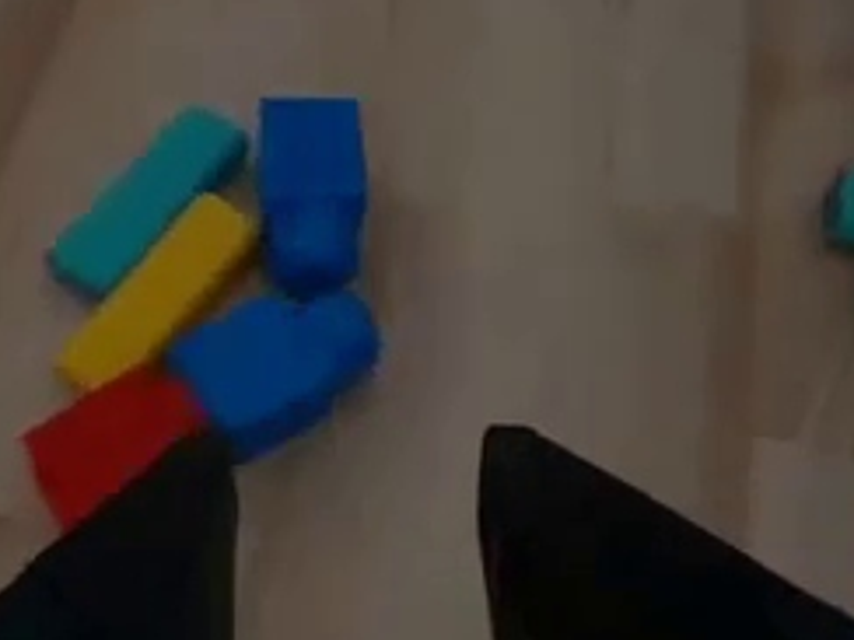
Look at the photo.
- If the image were displayed upside down on a monitor, which of the red block near [99, 442] or the yellow block near [201, 250] would a viewer see further up the screen?
- The red block.
- Is it true or false that the small blue block near [309, 127] lies on the side of the red block near [99, 442] opposite the left?
- True.
- Suppose I flip the picture like a mirror. Where does the small blue block near [309, 127] land relative to the red block near [99, 442]: right or left?
- Left.
- If the yellow block near [201, 250] were dragged vertically to the bottom of the photo, would the bottom-right quarter contain it?
- No.
